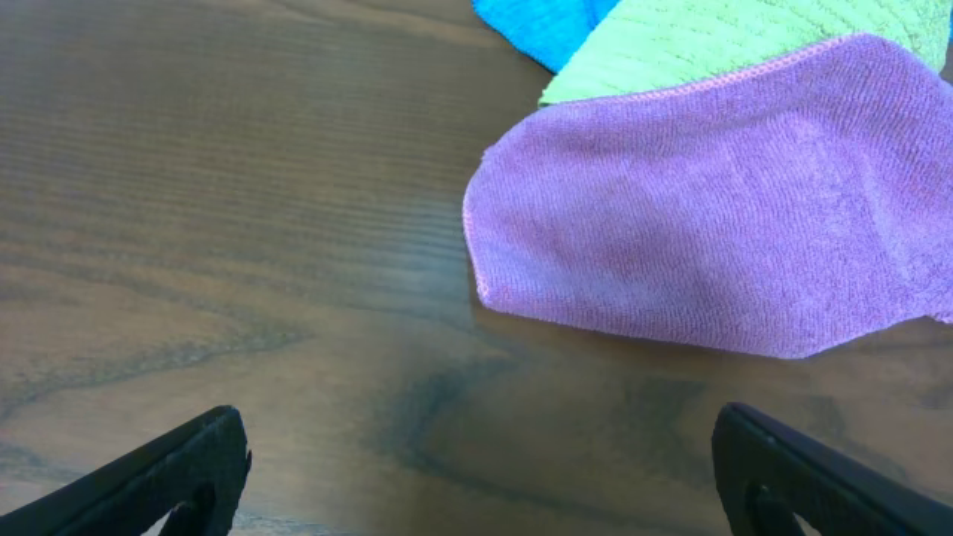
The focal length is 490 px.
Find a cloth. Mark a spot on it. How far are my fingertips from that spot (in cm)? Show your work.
Where the fingertips would meet: pixel (471, 443), depth ≈ 9.5 cm
Cloth: pixel (712, 213), depth ≈ 19.4 cm
Forward = object depth − fingertip depth = 19.4 − 9.5 = 9.9 cm
Right of the fingertips ≈ 9.7 cm
Down from the fingertips ≈ -5.6 cm
Distance = √(forward² + right² + down²) = √(9.9² + 9.7² + (-5.6)²) = 14.9 cm
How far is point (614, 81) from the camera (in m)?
0.202
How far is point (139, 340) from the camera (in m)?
0.176
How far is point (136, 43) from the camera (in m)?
0.242
